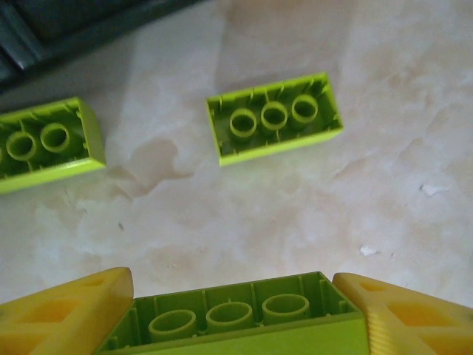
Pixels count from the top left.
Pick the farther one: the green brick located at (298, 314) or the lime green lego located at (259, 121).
The lime green lego.

